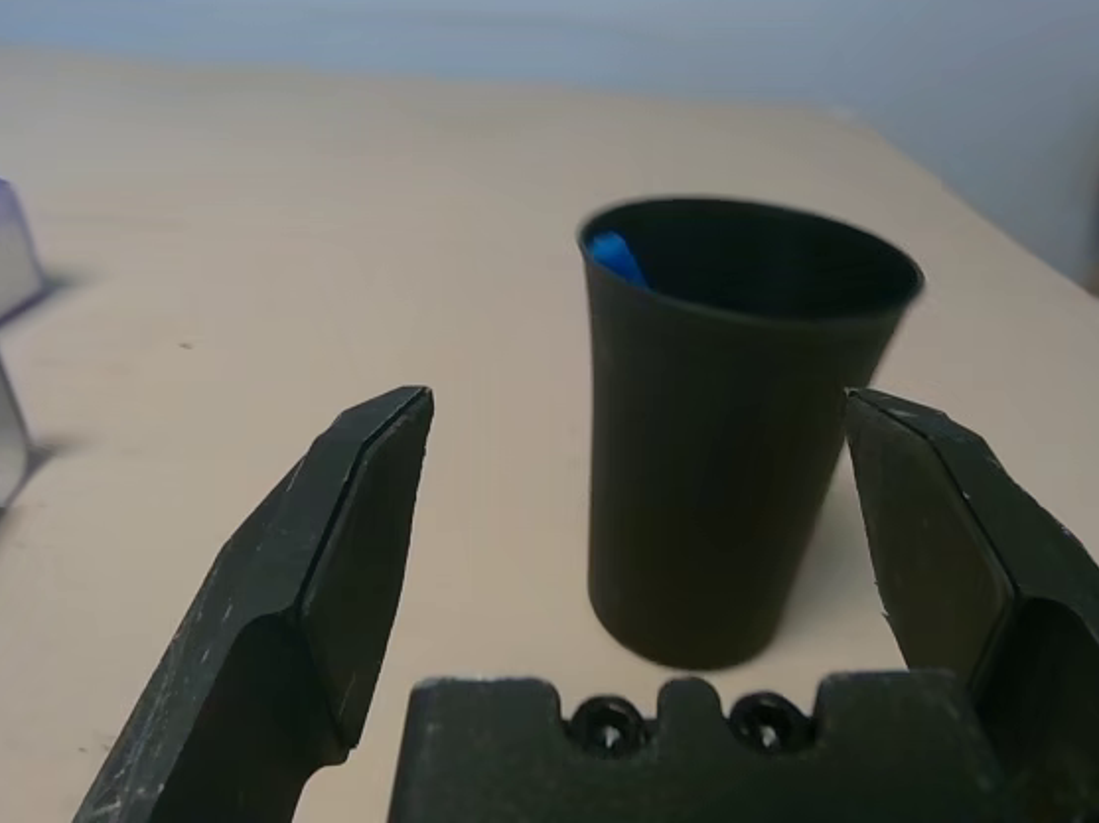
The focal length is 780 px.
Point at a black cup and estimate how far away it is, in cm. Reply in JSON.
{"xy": [740, 448], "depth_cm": 17.2}
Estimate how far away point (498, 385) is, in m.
0.338
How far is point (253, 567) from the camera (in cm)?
8.1
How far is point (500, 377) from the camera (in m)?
0.344
